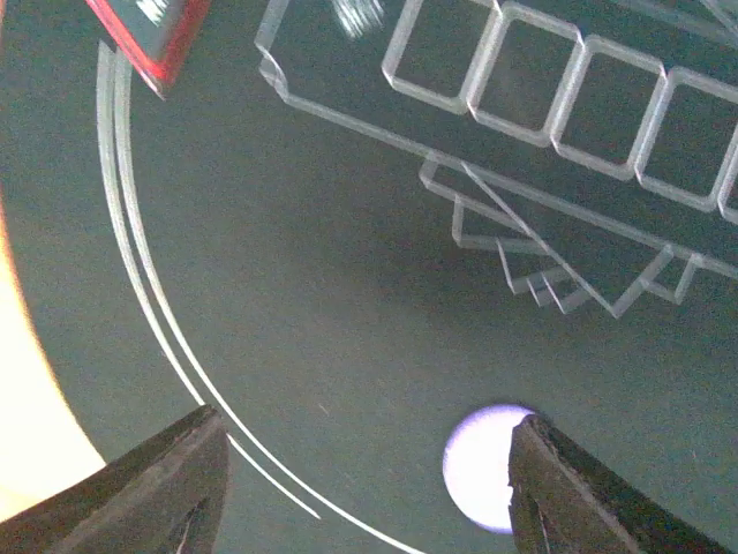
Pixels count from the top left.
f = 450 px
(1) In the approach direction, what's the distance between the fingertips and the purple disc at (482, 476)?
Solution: 0.054m
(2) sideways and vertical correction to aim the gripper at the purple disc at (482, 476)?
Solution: right: 0.042m; down: 0.075m
